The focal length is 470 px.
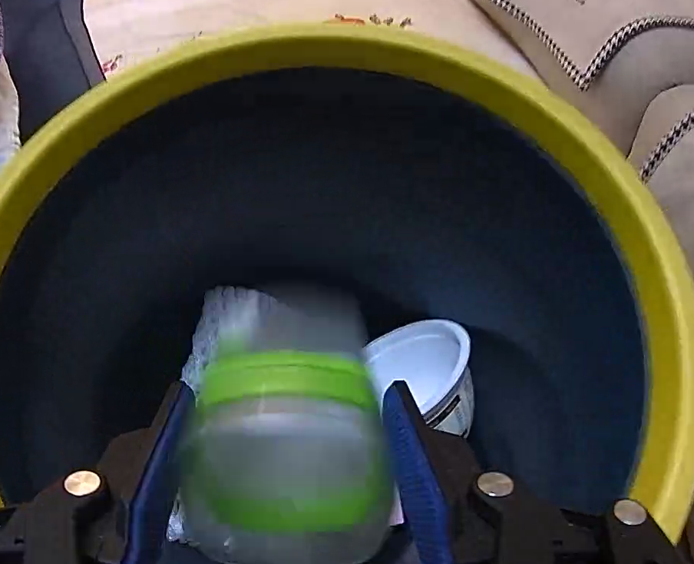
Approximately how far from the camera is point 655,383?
0.373 ft

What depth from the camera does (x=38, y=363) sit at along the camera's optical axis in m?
0.140

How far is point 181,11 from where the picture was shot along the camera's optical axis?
1012 mm

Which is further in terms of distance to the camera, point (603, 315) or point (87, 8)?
point (87, 8)

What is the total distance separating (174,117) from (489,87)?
0.120m

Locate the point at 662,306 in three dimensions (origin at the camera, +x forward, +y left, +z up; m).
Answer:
(0.119, -0.095, -0.008)

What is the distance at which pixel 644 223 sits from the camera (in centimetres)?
12.7

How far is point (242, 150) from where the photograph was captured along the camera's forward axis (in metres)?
0.191

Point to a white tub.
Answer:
(433, 358)

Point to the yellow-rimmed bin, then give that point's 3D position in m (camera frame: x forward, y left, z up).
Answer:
(293,51), at (0.165, 0.019, 0.089)

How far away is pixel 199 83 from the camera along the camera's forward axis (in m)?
0.163

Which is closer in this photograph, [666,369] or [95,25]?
[666,369]

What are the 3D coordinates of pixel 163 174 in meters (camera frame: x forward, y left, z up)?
(0.179, 0.074, 0.044)

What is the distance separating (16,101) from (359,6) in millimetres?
1026

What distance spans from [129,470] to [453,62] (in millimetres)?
163

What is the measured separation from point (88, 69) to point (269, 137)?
0.302 meters

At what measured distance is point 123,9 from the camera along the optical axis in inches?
40.80

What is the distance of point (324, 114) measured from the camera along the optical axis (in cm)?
18.5

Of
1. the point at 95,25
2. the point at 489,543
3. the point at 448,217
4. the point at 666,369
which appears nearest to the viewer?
the point at 489,543
